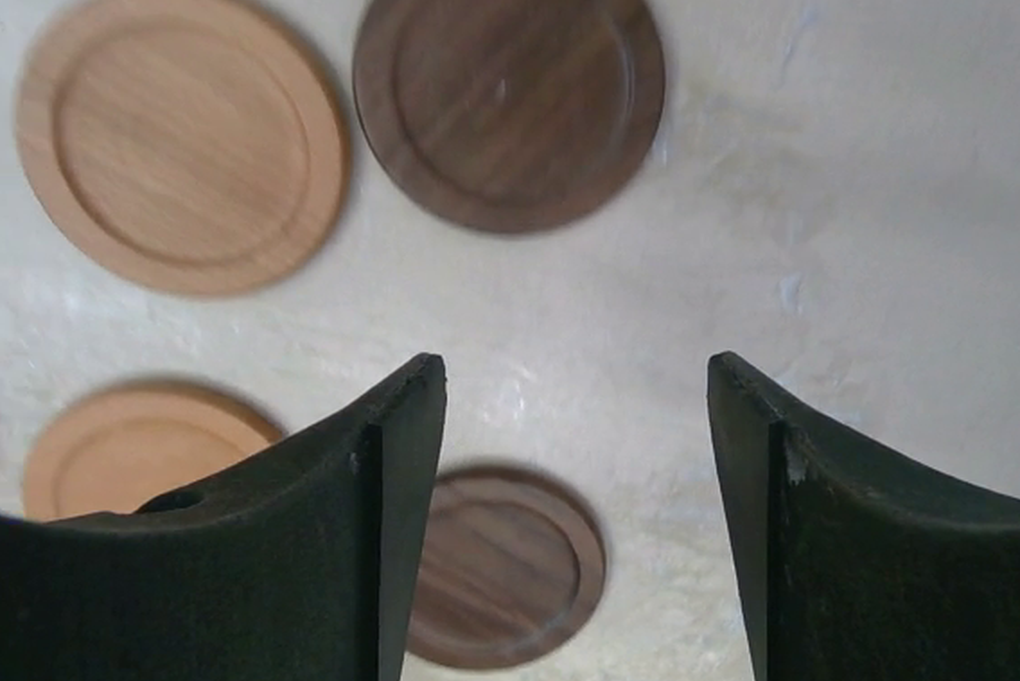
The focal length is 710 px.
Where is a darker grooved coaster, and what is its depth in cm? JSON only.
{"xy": [510, 577], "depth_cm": 26.2}
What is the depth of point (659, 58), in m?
0.210
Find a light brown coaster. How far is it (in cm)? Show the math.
Pixel: (180, 128)
Endpoints: (38, 197), (323, 83)
Span in the image = sqrt((323 - 38)^2 + (197 - 83)^2) = 307 px
True span: about 9.0 cm
Depth = focal length * true span / span in the image = 710 * 9.0 / 307 = 20.8 cm
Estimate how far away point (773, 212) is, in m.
0.231
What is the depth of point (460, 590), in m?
0.262
